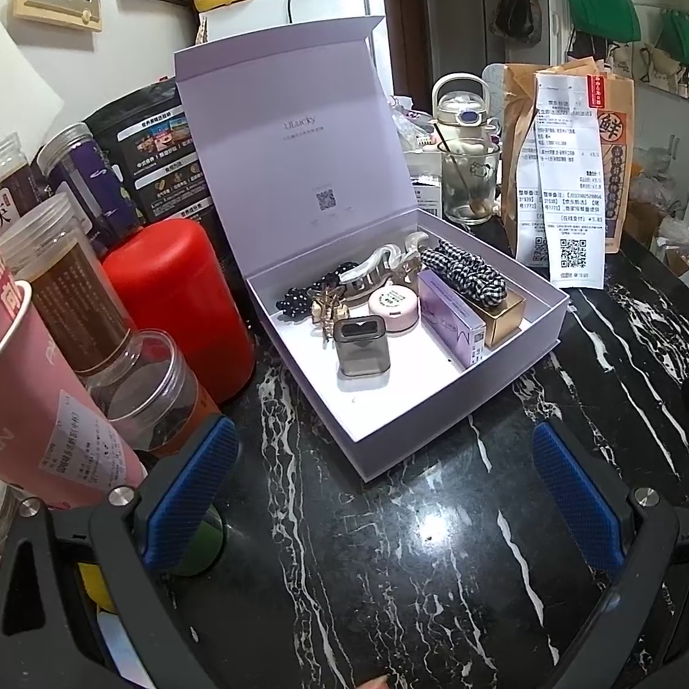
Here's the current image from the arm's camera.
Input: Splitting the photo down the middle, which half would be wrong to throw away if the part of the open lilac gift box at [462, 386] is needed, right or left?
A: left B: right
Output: B
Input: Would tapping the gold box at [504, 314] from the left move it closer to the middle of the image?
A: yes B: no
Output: B
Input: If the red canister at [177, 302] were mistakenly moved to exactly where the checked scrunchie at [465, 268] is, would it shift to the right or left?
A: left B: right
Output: B
